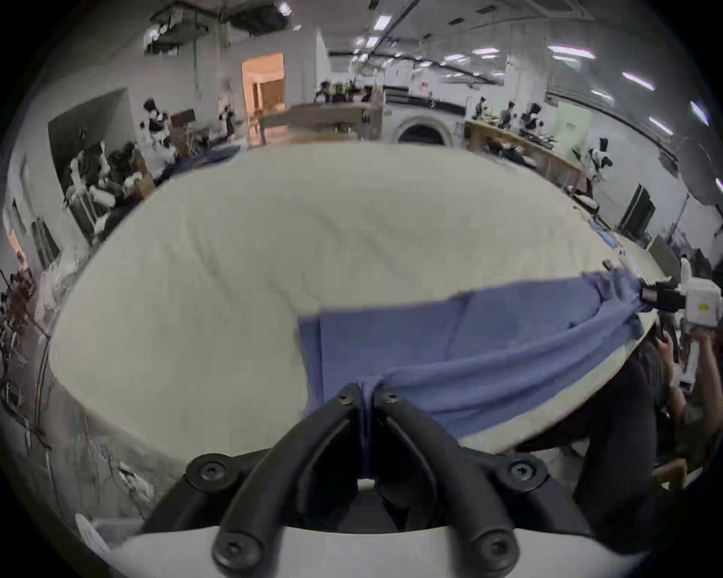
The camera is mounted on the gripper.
Input: Please tell me the depth of the spot at [185, 288] as seen from the camera.
Output: 0.227 meters
Input: Compared with the spot at [218, 359], is the spot at [184, 216] closer to the camera?
Output: No
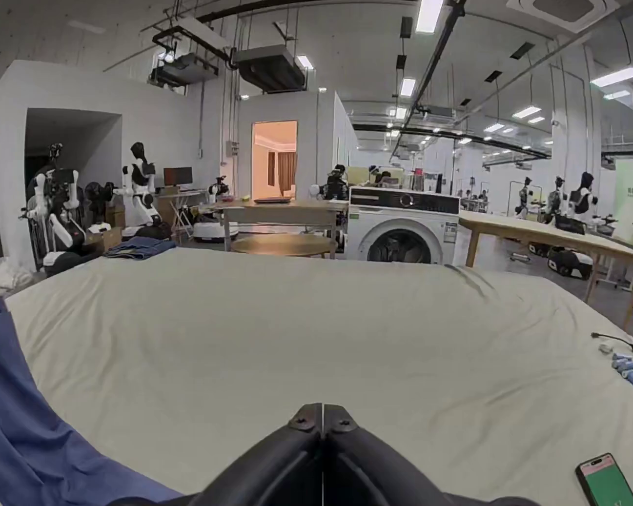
Input: Please tell me the depth of the spot at [180, 251] as seen from the camera.
Output: 1.151 meters
Input: Compared with the spot at [153, 336], is the spot at [220, 189] closer to the camera?
Output: No
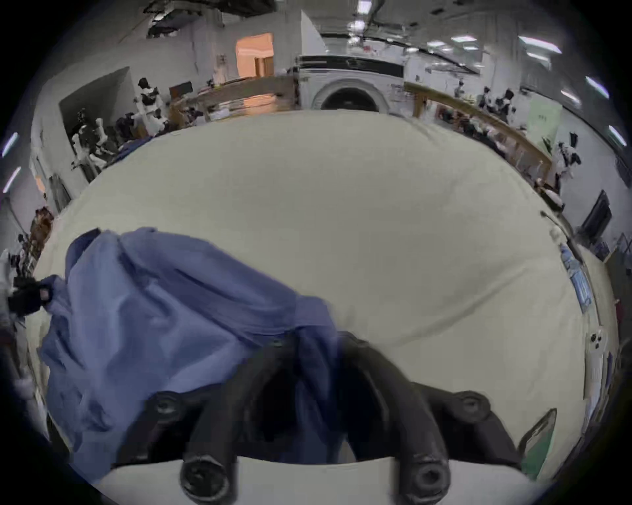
Input: Please tell me the depth of the spot at [299, 113] as seen from the camera.
Output: 0.523 meters
Input: Compared with the spot at [232, 196], is the spot at [244, 247] closer to the camera?
Output: Yes
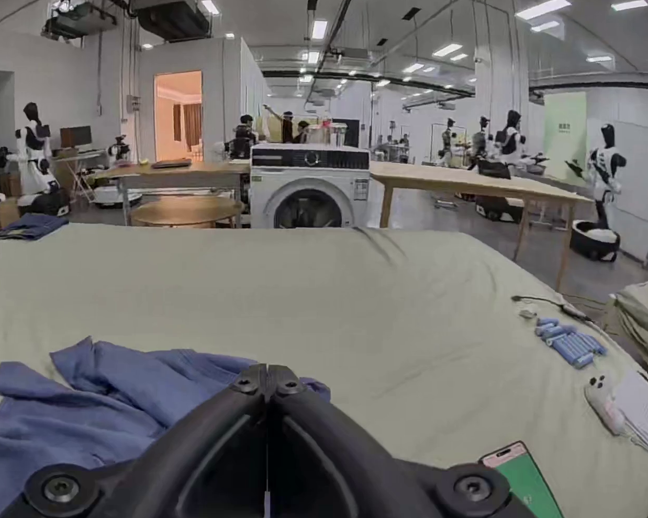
Input: Please tell me the depth of the spot at [67, 366] as seen from the camera.
Output: 0.307 meters
Input: Compared with the spot at [313, 214], is the spot at [116, 243] closer to the camera?
Output: Yes
